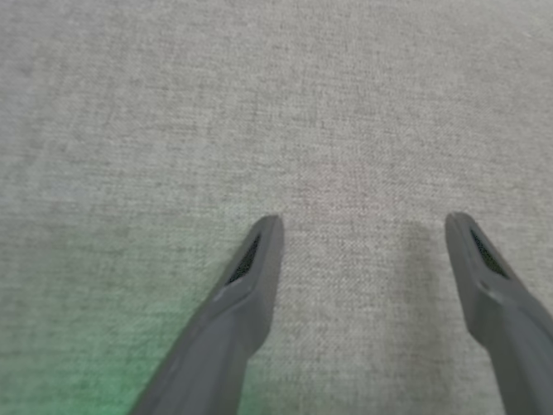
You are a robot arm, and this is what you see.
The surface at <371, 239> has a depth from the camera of 0.11 m.
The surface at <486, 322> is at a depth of 0.07 m.
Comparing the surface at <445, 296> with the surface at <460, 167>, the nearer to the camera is the surface at <445, 296>.
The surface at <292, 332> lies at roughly 0.10 m from the camera.
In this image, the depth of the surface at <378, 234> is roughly 0.11 m.
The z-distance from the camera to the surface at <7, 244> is 0.11 m.
